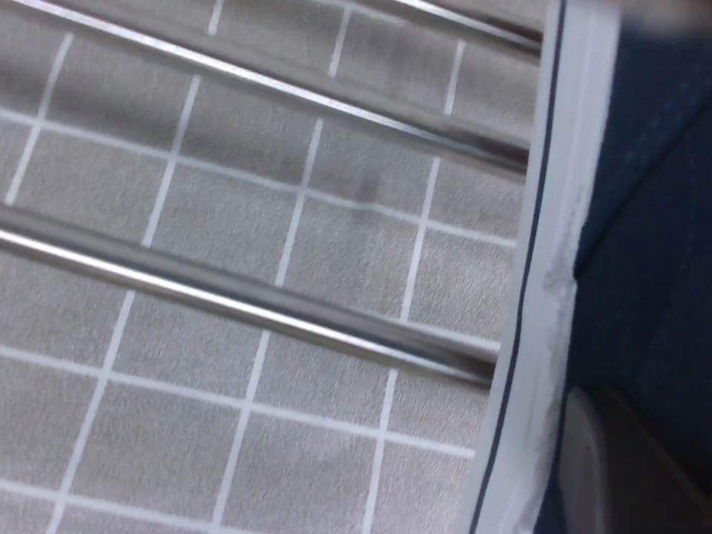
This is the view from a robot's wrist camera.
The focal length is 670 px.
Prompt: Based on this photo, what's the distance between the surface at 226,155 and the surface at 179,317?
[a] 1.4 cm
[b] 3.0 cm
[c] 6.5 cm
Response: c

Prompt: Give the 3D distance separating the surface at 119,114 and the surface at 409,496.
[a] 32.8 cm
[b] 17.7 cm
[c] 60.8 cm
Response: b

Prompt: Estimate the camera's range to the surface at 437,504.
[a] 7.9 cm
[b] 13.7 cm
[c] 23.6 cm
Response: c

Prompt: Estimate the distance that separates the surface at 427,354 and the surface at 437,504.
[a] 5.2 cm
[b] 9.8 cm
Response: a

